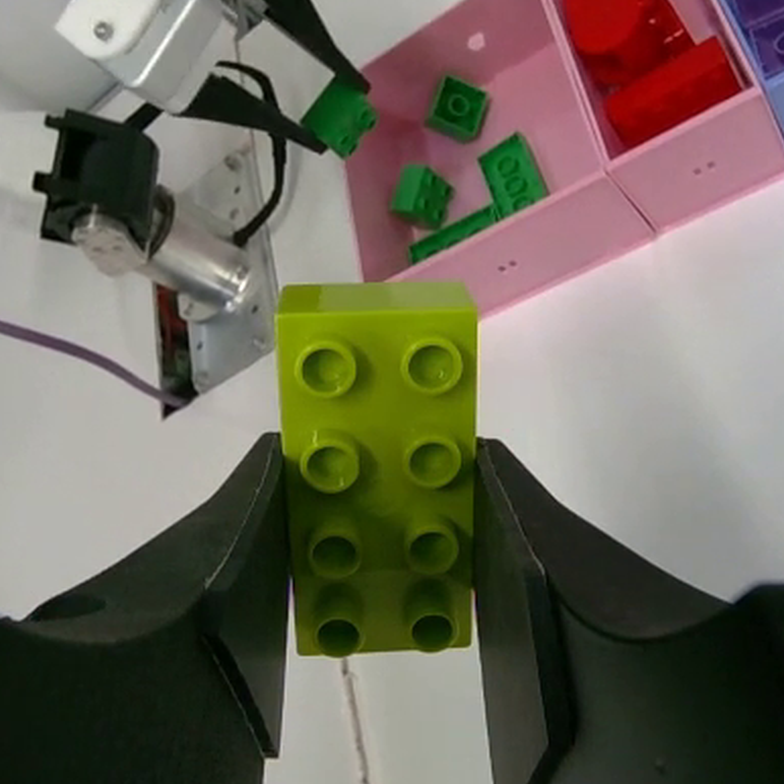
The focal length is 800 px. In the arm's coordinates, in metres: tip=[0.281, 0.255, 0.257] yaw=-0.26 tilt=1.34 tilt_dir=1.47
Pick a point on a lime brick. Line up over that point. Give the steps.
Lime brick: at (376, 360)
Spot straight below the gripper: (383, 457)
Gap right in the image ≈ 0.016 m
Gap up in the image ≈ 0.006 m
Image right, in the arm's axes = (cos(yaw), sin(yaw)) = (cos(-0.26), sin(-0.26)) = (0.966, -0.257)
Image up, in the arm's axes = (-sin(yaw), cos(yaw)) = (0.257, 0.966)
Move = gap right * image right + gap up * image up = 0.016 * (0.966, -0.257) + 0.006 * (0.257, 0.966) = (0.017, 0.002) m
Target = tip + move = (0.281, 0.255) + (0.017, 0.002) = (0.298, 0.257) m
Length of the move = sqrt(0.017^2 + 0.002^2) = 0.017 m
Lined up before moving (within 0.02 m)? 0.017 < 0.02, so yes
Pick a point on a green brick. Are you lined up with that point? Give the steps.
Green brick: at (458, 112)
Spot straight below the gripper: (383, 457)
Gap right in the image ≈ -0.109 m (measured in the arm's xy plane; from this camera angle, the point appears right of the landing spot)
Gap up in the image ≈ 0.310 m
Image right, in the arm's axes = (cos(yaw), sin(yaw)) = (cos(-0.26), sin(-0.26)) = (0.966, -0.257)
Image up, in the arm's axes = (-sin(yaw), cos(yaw)) = (0.257, 0.966)
Move = gap right * image right + gap up * image up = -0.109 * (0.966, -0.257) + 0.310 * (0.257, 0.966) = (-0.026, 0.327) m
Target = tip + move = (0.281, 0.255) + (-0.026, 0.327) = (0.255, 0.582) m
Length of the move = sqrt((-0.026)^2 + 0.327^2) = 0.328 m
Lined up (within 0.02 m)? 0.328 >= 0.02, so no
